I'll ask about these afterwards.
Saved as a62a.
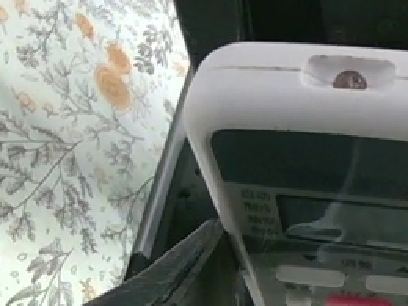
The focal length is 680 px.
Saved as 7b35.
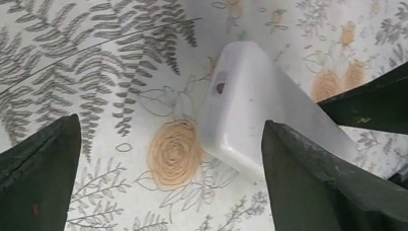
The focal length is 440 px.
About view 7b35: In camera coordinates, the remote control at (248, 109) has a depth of 0.191 m.
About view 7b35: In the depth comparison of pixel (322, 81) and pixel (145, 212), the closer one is pixel (145, 212).
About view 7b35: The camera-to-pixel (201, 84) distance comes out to 0.251 m.
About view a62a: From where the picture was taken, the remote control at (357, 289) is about 0.133 m away.
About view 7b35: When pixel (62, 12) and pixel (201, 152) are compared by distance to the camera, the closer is pixel (62, 12).
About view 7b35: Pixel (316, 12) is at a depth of 0.314 m.
